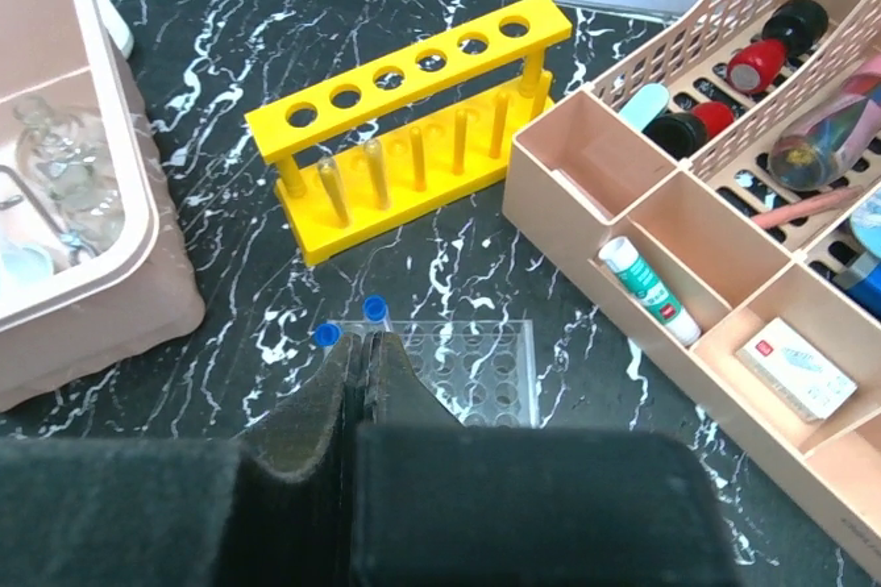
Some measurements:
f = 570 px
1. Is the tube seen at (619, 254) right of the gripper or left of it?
right
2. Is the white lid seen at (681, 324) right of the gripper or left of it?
right
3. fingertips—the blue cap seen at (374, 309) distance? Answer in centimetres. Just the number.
17.4
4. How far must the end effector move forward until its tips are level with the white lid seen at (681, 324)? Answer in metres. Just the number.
0.116
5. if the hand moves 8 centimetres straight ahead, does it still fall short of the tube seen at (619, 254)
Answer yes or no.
yes
